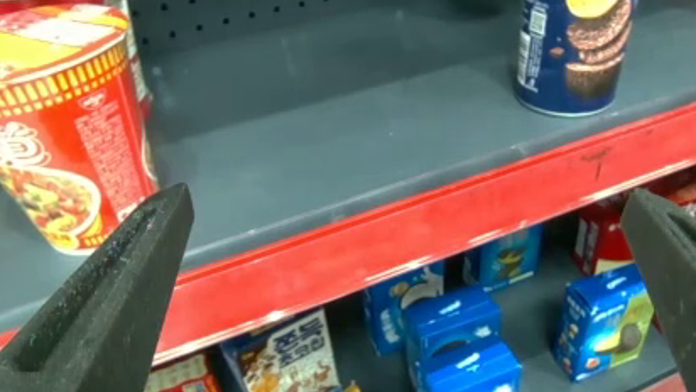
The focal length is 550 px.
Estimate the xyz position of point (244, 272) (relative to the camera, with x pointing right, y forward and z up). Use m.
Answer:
(-0.053, 0.281, -0.040)

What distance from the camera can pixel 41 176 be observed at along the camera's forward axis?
25.4 cm

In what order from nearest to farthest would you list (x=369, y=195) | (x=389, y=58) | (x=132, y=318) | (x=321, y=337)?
(x=132, y=318) < (x=369, y=195) < (x=389, y=58) < (x=321, y=337)

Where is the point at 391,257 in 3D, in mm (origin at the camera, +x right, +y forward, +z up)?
(25, 310, -35)

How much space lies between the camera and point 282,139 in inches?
14.15

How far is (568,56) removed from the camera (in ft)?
1.095

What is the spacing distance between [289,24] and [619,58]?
29.9 centimetres

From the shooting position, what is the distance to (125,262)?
0.099 metres

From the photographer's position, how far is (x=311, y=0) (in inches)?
20.59

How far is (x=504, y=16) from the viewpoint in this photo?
494 mm

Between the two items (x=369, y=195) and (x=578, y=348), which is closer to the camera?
(x=369, y=195)

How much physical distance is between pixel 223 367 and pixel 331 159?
40.4 cm

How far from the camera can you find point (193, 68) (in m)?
0.467

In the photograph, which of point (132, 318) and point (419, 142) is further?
point (419, 142)

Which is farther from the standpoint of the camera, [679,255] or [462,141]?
[462,141]

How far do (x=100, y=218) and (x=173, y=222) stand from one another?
187mm

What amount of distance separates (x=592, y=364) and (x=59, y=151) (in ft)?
1.964

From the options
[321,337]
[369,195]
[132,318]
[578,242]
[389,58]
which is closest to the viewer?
[132,318]

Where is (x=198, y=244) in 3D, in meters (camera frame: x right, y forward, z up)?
(-0.076, 0.283, -0.025)

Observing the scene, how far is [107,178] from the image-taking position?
271 mm

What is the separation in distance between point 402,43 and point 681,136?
0.223 m

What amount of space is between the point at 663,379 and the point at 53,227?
655 mm

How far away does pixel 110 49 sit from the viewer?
9.87 inches
